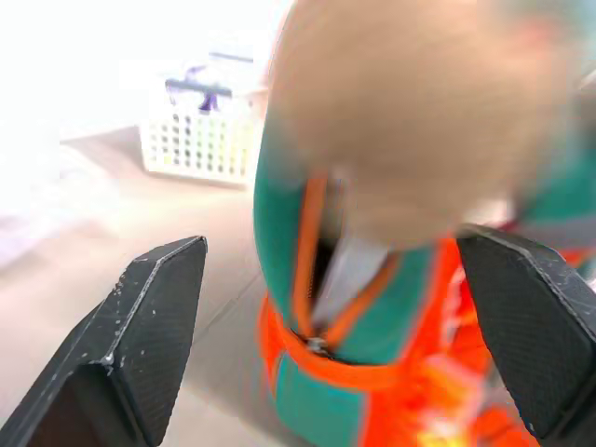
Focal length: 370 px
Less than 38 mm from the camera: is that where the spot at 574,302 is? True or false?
False
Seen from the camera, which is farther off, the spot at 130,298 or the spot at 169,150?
The spot at 169,150
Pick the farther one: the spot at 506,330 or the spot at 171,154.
The spot at 171,154
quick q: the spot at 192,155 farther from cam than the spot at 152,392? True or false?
True
